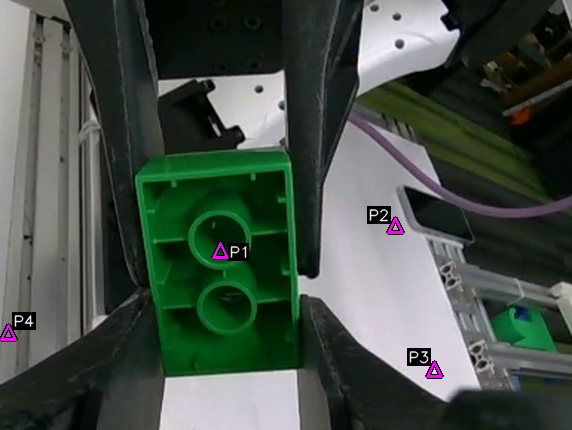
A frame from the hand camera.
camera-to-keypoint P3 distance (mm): 697
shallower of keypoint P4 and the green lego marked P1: green lego marked P1
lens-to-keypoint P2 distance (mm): 824
